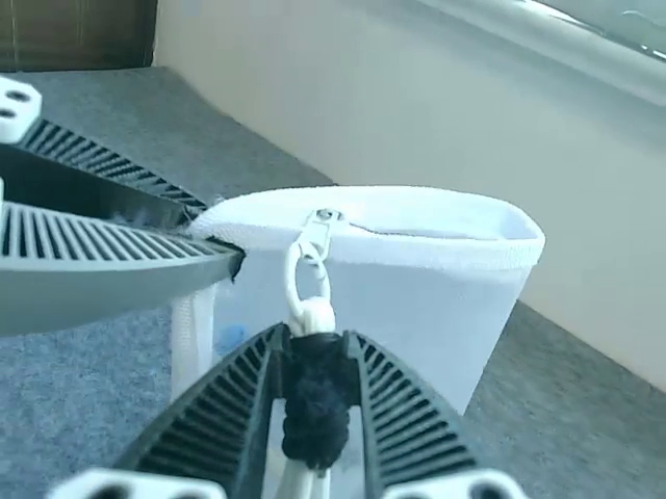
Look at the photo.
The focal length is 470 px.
In this picture, how far from the camera is the slider at (324, 218)? Approximately 158 mm.
Which sits closer to the camera, the point at (407, 55) or the point at (196, 98), in this frame? The point at (407, 55).
Please verify whether the lens is less than 150 mm from the point at (181, 416). Return a boolean. True
Find the depth of the point at (260, 143). Approximately 650 mm.
How far apart are the point at (262, 188) and the point at (181, 416) in real space, point to point? Approximately 486 mm.
Of the point at (407, 215) and the point at (262, 188), which is a longer way from the camera? The point at (262, 188).
Is the point at (43, 22) more distant from the camera than 490 mm? Return a boolean. True
